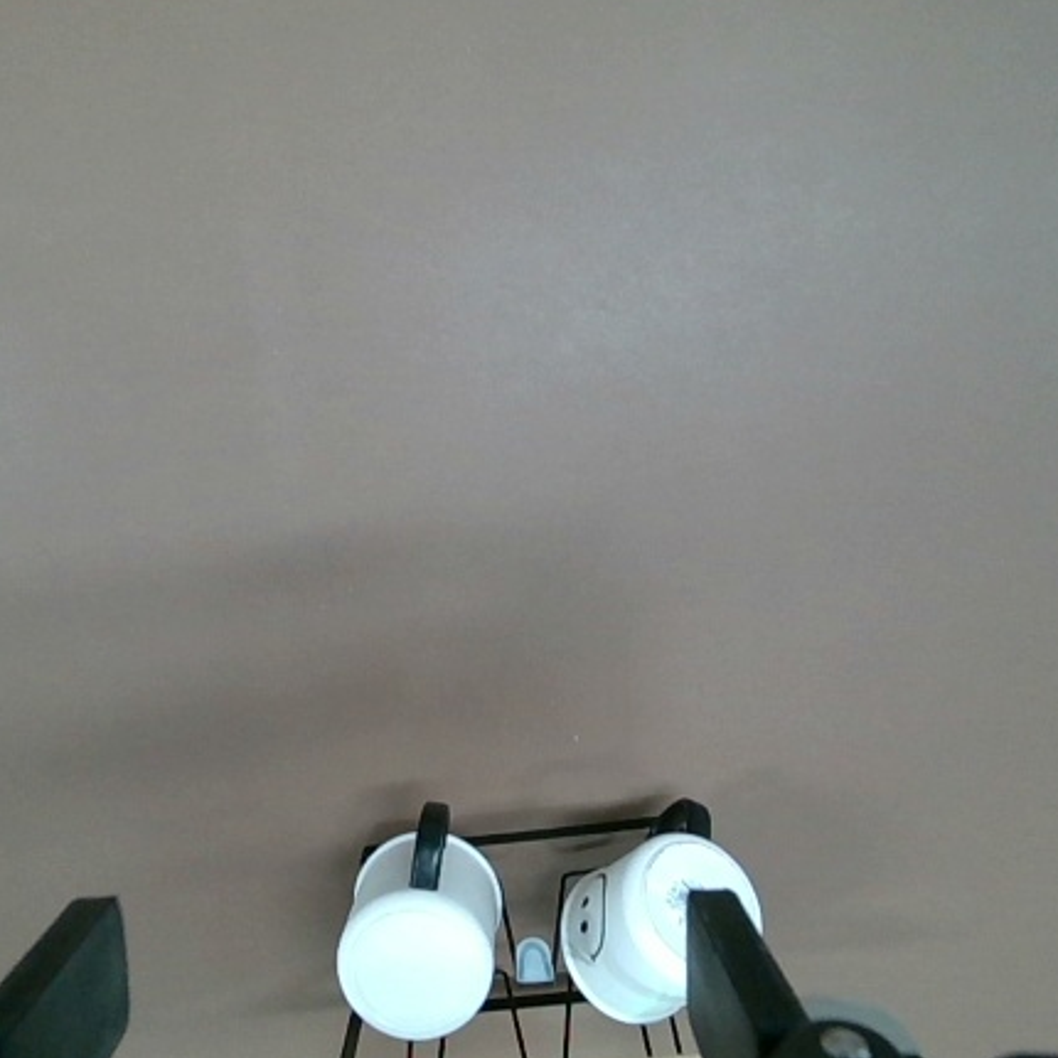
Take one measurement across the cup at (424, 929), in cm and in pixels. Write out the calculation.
Real size ≈ 12.0 cm
Edge pixels: (395, 1037), (450, 835)
Size in the image = √((450 − 395)² + (1037 − 835)²) = 209 px
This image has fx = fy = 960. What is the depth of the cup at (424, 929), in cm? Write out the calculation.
Distance from the camera = focal length × real size ÷ size in the image = 960 × 12.0 ÷ 209 = 55.1 cm
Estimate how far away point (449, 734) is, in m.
0.651
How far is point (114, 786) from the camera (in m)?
0.663
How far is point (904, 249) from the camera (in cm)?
59.0
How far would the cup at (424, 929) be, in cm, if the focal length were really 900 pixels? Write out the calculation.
Distance from the camera = focal length × real size ÷ size in the image = 900 × 12.0 ÷ 209 = 51.7 cm
